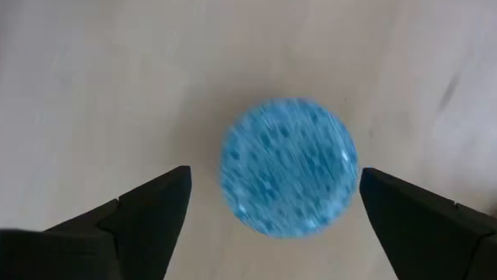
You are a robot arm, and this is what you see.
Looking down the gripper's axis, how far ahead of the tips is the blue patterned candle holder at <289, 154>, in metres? Approximately 0.012 m.
